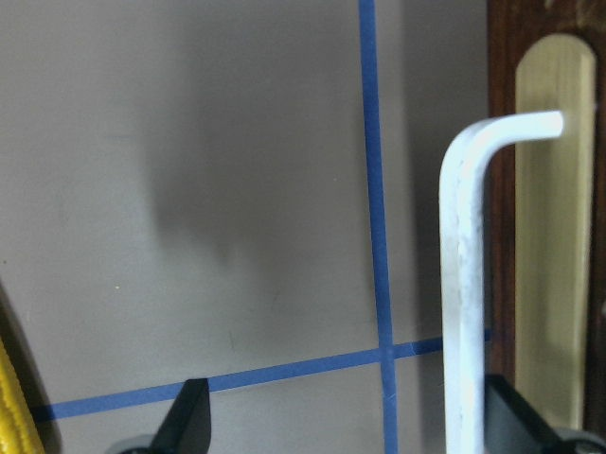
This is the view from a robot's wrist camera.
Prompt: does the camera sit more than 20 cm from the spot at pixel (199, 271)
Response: Yes.

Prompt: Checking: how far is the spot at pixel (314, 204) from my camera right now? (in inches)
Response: The depth is 10.8 in.

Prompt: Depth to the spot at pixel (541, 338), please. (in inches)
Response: The depth is 6.5 in.

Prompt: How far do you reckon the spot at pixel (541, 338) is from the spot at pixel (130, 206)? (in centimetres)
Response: My estimate is 21.5 cm.

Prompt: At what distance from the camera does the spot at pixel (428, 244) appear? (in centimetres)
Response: Estimated at 29.5 cm.

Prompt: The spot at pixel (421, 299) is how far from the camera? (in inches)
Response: That's 11.8 in.

